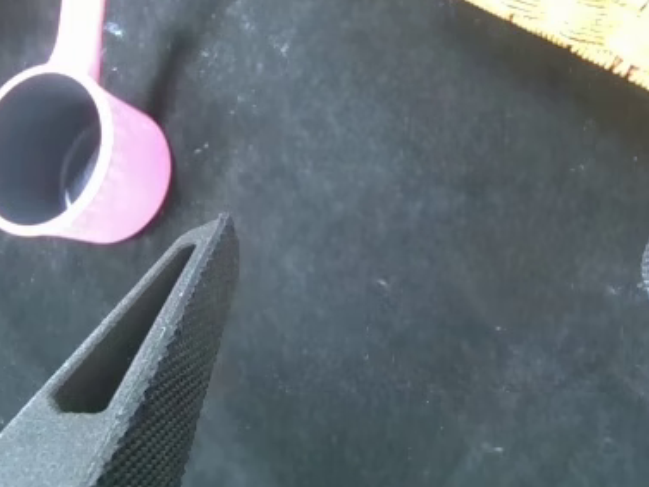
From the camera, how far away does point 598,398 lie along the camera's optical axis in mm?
230

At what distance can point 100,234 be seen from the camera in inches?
12.57

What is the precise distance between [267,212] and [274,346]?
2.82 inches

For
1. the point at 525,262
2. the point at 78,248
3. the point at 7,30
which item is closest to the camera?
the point at 525,262

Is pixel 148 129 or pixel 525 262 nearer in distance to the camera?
pixel 525 262

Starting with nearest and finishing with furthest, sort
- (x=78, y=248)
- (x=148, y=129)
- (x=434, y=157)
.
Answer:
(x=434, y=157) < (x=148, y=129) < (x=78, y=248)

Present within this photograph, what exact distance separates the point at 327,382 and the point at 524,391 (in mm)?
97

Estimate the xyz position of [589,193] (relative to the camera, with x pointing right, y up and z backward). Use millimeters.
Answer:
(120, 23, -242)

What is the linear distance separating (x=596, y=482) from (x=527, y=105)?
0.572 feet

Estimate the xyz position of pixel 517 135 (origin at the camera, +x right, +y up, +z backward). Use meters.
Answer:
(0.092, 0.052, -0.259)

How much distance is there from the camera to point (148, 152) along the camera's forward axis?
0.318 metres

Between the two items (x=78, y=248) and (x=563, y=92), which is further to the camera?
(x=78, y=248)

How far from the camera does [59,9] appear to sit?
0.391m

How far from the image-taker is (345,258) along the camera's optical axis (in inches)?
11.29

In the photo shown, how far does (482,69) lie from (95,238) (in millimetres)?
224

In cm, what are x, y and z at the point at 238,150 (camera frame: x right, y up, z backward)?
(-4.6, 5.1, -32.1)

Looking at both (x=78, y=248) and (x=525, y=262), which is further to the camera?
(x=78, y=248)

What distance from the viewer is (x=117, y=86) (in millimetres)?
362

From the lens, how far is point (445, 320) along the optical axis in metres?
0.262

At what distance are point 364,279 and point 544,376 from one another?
0.098 m

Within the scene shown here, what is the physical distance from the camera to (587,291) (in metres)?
0.237

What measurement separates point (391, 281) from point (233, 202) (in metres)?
0.101

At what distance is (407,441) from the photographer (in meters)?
0.262
